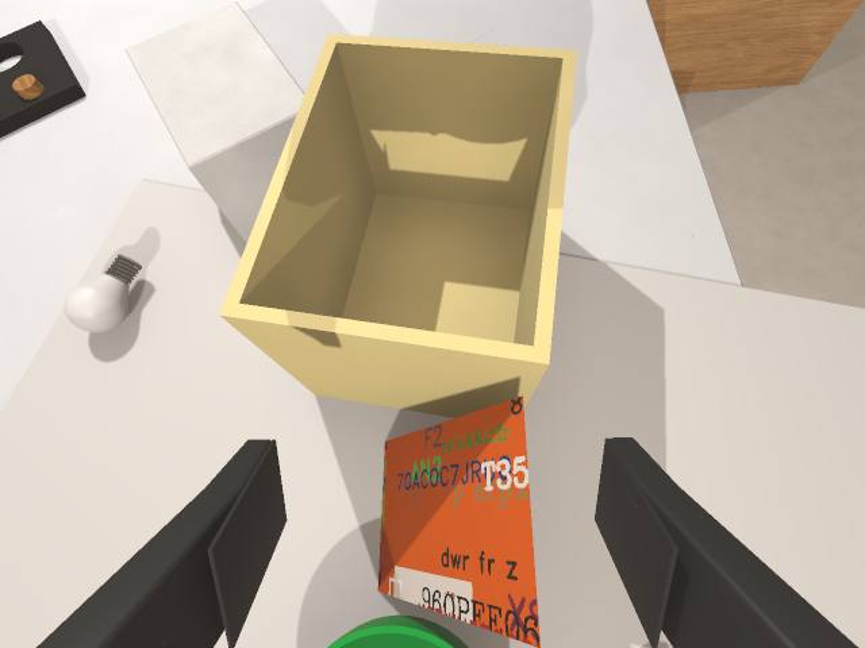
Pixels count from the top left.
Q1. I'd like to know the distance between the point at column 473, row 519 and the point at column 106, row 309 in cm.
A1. about 22.1 cm

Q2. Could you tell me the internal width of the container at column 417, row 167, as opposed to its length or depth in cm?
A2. about 9.4 cm

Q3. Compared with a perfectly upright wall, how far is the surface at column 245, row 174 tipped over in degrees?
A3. about 0 deg

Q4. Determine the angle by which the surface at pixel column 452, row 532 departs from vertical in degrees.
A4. about 32 deg

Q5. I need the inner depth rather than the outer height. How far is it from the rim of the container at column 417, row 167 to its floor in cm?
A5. about 9.8 cm

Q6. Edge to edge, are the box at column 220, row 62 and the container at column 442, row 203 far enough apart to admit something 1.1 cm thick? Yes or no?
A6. no

